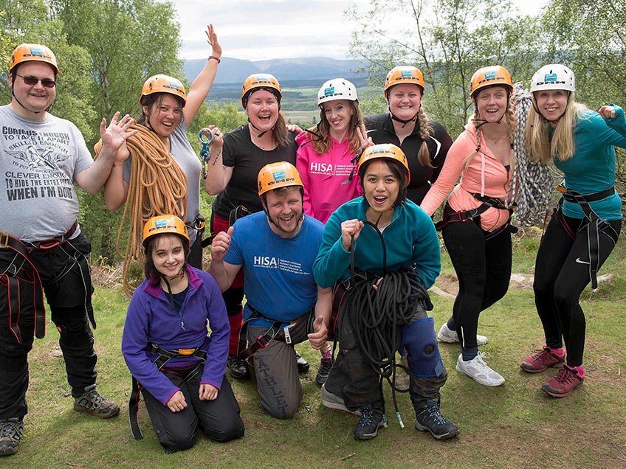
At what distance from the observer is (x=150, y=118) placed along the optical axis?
4594 mm

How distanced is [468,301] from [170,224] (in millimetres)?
2835

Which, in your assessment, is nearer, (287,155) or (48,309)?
(287,155)

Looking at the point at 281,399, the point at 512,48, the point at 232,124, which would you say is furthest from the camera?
the point at 232,124

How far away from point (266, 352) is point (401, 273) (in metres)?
1.46

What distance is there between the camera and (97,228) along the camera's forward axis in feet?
93.3

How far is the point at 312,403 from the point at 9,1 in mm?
27692

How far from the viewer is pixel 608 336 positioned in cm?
615

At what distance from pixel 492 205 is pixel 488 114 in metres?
0.83

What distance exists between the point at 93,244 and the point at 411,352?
93.5ft

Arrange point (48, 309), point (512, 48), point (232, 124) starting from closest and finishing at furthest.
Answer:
point (48, 309), point (512, 48), point (232, 124)

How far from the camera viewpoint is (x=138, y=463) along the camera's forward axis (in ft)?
13.0

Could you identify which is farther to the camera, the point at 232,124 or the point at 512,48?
the point at 232,124

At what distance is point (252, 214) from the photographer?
199 inches

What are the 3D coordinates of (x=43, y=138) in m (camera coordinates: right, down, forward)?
(-2.16, -0.77, 4.14)

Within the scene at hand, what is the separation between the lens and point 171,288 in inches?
173

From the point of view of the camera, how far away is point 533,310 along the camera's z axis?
7436 millimetres

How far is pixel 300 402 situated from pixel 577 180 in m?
3.23

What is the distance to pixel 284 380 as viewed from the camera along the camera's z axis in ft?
15.5

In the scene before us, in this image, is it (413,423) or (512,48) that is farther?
(512,48)

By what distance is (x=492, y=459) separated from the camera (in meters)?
3.98

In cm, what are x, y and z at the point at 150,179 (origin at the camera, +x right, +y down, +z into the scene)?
(-140, -47, 447)

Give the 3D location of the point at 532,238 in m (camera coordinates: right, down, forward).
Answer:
(5.39, 0.10, 13.20)
